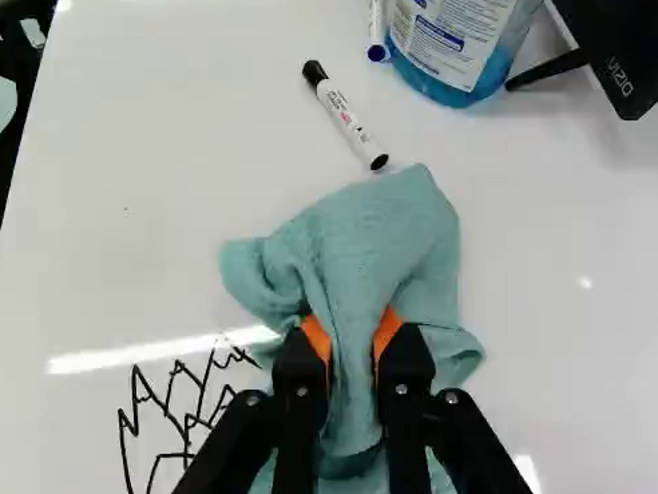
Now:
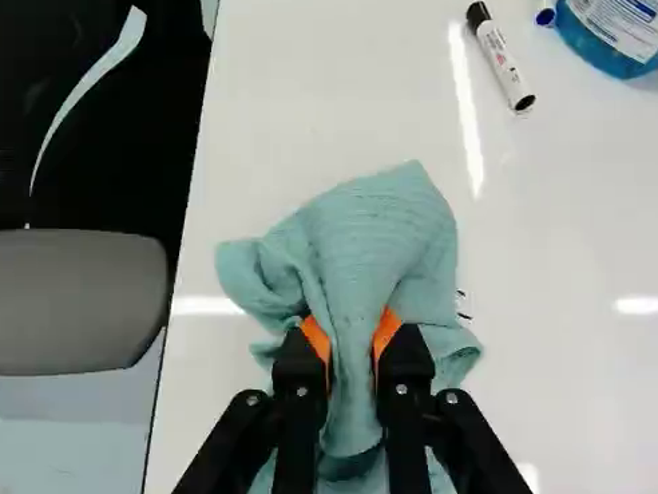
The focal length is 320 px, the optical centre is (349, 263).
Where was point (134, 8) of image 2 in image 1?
[0, 78]
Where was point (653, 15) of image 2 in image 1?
[461, 44]
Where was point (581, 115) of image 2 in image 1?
[415, 155]
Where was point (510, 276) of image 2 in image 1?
hidden
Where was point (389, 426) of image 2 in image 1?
on the gripper
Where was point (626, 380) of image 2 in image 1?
hidden
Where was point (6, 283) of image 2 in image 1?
out of view
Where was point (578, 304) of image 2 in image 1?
hidden
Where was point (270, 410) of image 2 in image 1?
on the gripper
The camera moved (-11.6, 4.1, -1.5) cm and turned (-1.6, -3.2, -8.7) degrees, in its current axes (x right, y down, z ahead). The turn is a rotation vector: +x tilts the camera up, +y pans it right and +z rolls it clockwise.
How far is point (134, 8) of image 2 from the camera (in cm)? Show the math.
In image 1: (0, 78)
Lens distortion: too large to triangulate
Estimated depth ≈ 56.2 cm
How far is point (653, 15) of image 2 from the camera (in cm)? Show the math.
In image 1: (461, 44)
Lens distortion: too large to triangulate
Estimated depth ≈ 23.7 cm
